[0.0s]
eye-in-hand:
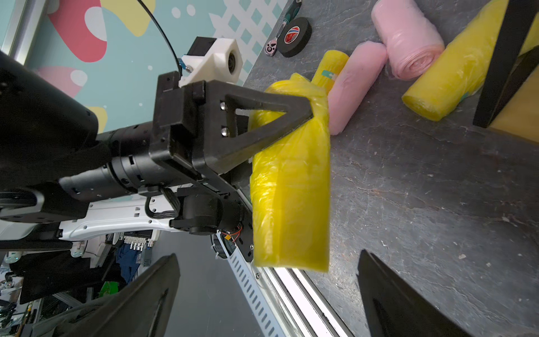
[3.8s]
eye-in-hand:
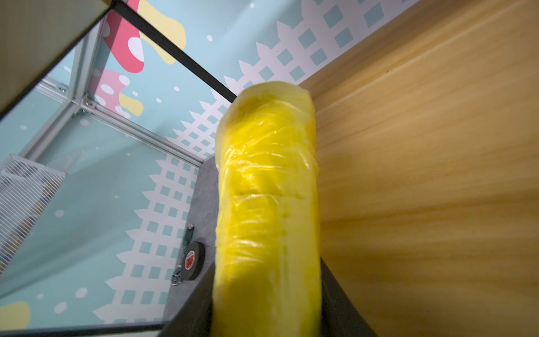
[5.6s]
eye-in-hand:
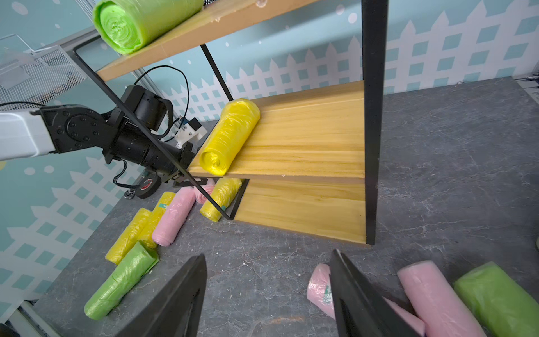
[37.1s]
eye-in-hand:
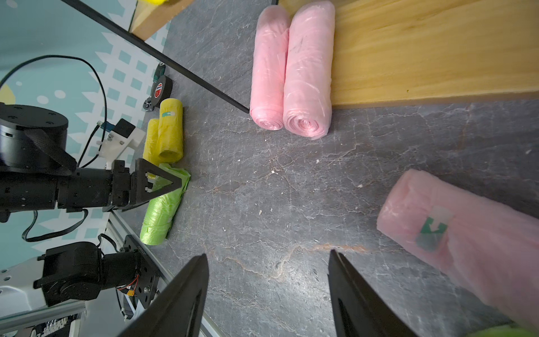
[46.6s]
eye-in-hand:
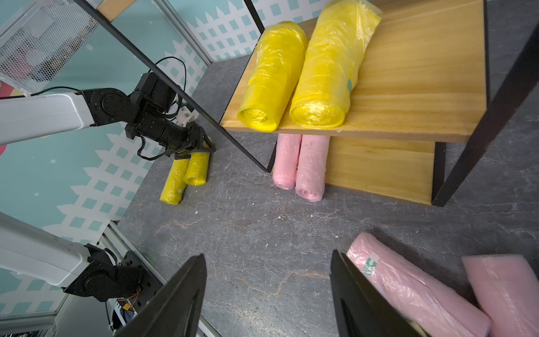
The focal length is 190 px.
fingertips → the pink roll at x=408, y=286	216 mm
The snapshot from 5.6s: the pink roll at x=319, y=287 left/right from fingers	right: 76 mm
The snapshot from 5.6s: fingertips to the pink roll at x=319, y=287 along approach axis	104 mm
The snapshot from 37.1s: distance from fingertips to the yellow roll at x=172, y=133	385 mm
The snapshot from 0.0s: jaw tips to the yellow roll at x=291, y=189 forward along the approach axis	34 mm
